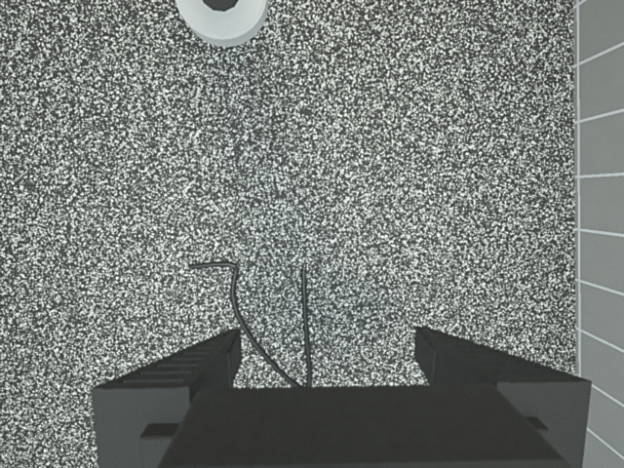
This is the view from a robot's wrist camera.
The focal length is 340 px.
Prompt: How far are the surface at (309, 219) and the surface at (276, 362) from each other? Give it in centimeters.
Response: 17.0 centimetres

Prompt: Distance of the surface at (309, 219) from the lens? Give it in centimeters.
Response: 37.5 centimetres

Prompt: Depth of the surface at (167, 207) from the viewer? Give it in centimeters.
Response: 36.7 centimetres

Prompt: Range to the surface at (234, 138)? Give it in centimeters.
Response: 36.1 centimetres

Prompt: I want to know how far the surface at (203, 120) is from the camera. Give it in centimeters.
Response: 35.8 centimetres

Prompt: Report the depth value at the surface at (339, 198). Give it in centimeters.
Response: 37.3 centimetres

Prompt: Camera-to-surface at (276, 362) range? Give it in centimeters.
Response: 39.3 centimetres

